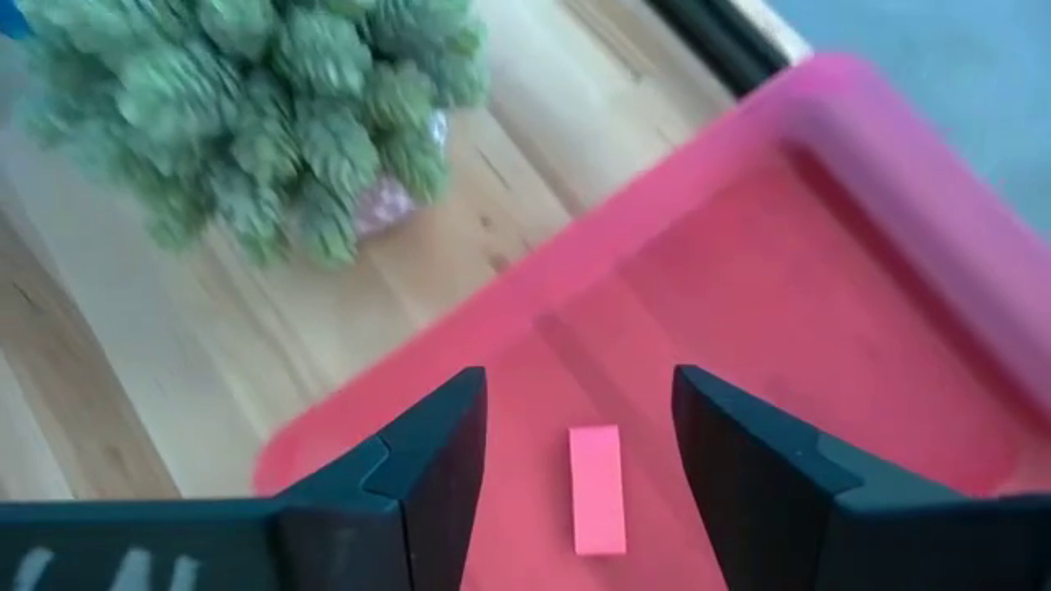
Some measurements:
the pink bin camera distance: 9 in
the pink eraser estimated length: 2 in
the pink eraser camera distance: 9 in
